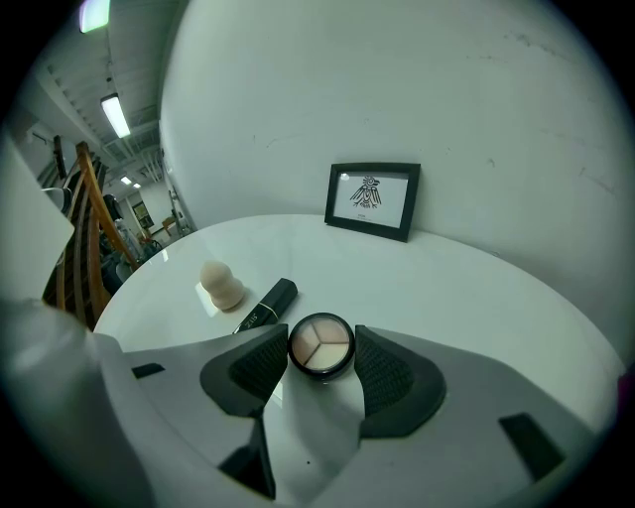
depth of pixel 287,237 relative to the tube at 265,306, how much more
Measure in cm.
14.5 centimeters
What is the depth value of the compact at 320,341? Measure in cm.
8.4 centimeters
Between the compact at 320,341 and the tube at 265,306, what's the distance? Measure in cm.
6.7 centimeters
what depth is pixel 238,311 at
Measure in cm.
15.3 centimeters
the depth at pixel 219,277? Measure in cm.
13.7 centimeters
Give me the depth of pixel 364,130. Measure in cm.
19.4 centimeters
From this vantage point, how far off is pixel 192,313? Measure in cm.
15.5 centimeters
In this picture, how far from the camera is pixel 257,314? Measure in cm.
12.2 centimeters
